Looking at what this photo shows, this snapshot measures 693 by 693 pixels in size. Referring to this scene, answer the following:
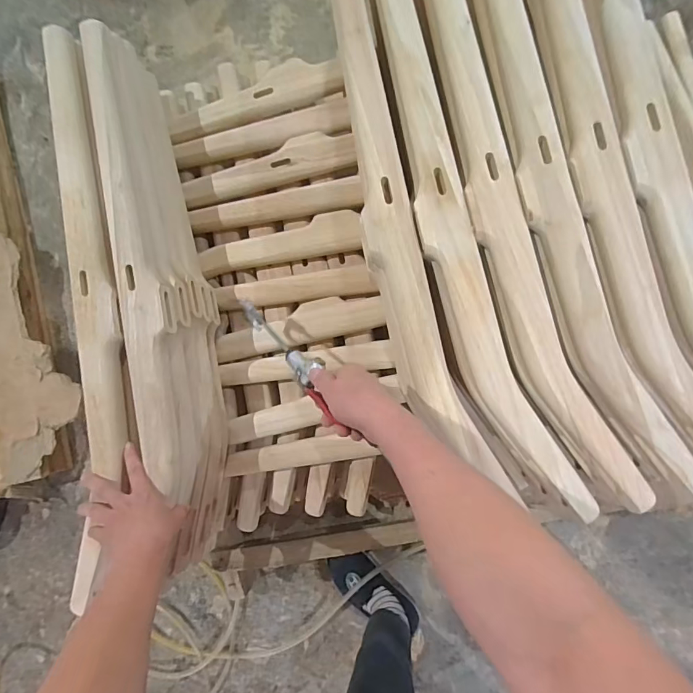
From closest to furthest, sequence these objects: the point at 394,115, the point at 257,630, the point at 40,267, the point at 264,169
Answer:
the point at 394,115, the point at 264,169, the point at 257,630, the point at 40,267

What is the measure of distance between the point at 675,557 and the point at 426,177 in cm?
92.4

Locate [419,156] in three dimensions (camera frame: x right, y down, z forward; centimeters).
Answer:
(8.8, -23.0, 53.0)

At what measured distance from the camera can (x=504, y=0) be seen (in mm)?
517

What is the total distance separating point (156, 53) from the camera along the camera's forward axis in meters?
1.083

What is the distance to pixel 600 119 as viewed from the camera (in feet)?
1.646

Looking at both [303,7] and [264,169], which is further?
[303,7]

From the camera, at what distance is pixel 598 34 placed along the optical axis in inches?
21.03

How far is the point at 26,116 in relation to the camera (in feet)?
3.678

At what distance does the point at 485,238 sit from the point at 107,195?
48.9 cm

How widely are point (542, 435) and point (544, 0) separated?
0.525m

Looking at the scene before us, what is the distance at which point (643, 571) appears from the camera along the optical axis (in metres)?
0.902

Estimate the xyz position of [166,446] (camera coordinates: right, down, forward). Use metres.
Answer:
(-0.230, 0.127, 0.557)

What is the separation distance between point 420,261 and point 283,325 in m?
0.279

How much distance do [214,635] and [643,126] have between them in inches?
47.30

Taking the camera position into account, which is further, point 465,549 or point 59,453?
point 59,453

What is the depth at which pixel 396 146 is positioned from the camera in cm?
54.3

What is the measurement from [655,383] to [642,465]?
0.119 meters

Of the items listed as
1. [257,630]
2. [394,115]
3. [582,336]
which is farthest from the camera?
[257,630]

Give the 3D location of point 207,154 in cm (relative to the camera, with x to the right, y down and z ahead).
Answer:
(-23.5, -32.5, 73.9)

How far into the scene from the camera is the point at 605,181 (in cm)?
50.6

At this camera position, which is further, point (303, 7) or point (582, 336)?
point (303, 7)

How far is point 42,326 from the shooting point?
1.064 metres
